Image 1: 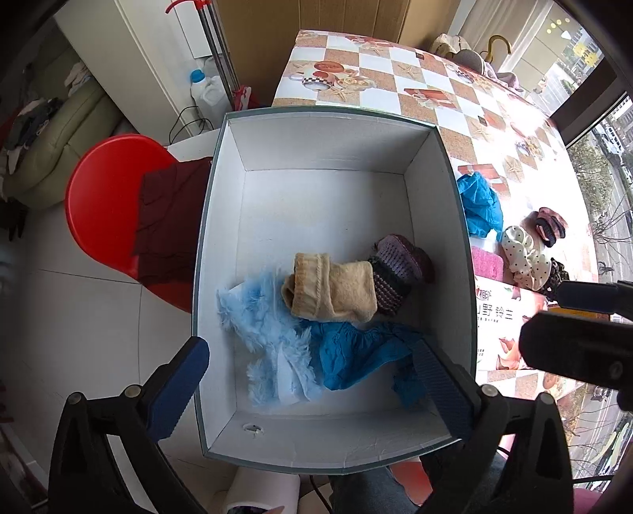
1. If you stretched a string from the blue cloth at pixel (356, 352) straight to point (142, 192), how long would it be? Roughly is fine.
Estimated: 59 cm.
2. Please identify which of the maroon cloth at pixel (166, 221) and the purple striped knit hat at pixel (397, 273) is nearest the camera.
The purple striped knit hat is nearer the lens.
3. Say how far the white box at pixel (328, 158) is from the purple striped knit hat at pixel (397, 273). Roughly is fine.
~15 cm
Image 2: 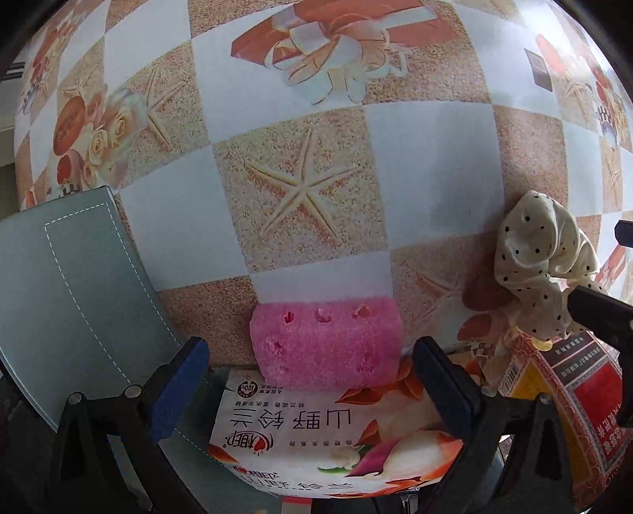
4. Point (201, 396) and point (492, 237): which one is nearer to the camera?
Point (492, 237) sits closer.
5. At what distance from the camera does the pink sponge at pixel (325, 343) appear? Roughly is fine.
Roughly 11 cm from the viewpoint.
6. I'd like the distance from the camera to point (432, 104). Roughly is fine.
Somewhere near 8 cm.
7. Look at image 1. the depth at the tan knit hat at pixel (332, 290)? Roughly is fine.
18 cm or so.
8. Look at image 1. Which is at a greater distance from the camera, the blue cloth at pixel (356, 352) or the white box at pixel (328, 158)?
Farther: the white box
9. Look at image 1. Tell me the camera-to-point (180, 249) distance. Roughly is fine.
About 51 cm from the camera.
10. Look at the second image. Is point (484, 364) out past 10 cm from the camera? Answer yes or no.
Yes.
